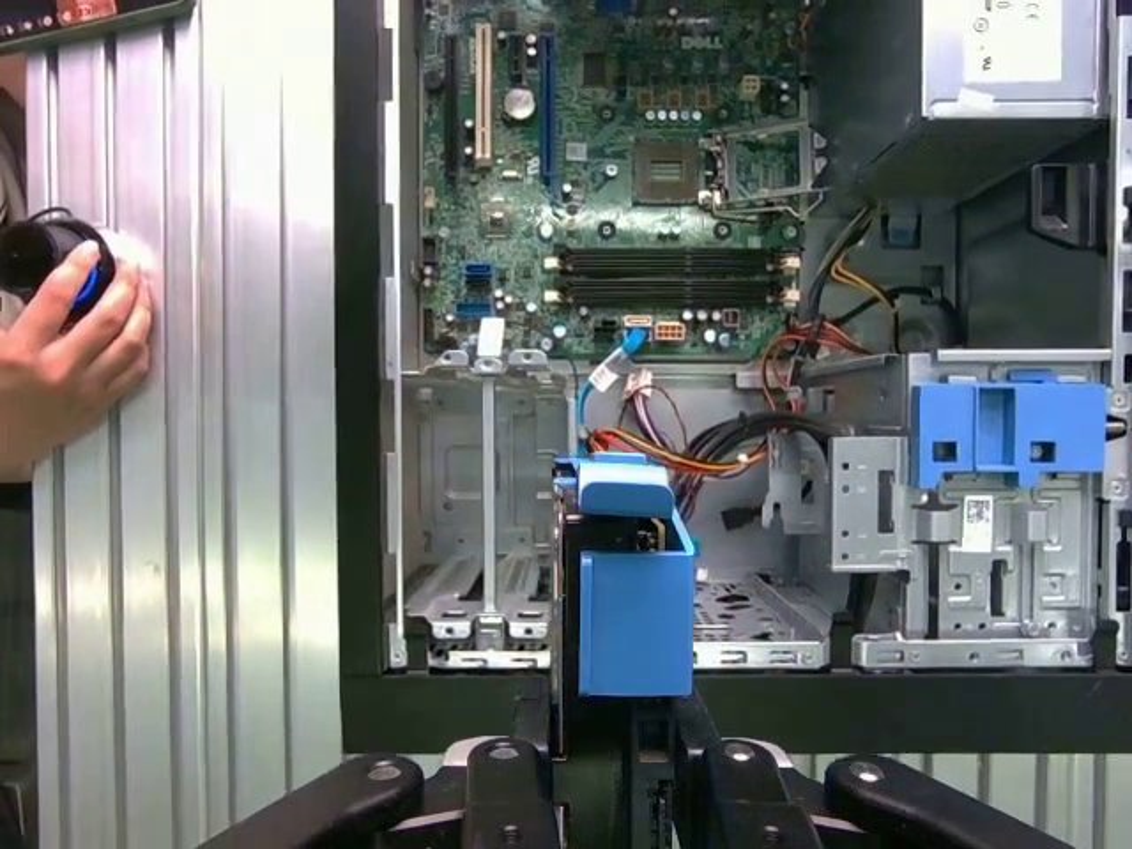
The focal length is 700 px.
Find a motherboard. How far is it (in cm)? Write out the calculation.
Pixel: (619, 145)
Opposite edges: (423, 179), (810, 179)
Size in pixels = 810 - 423 = 387 px
Real size ≈ 24.3 cm
Depth = focal length * real size / size in pixels = 700 * 24.3 / 387 = 44.0 cm
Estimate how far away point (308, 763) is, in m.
0.488
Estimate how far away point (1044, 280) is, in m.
0.358
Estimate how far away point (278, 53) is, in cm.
46.9
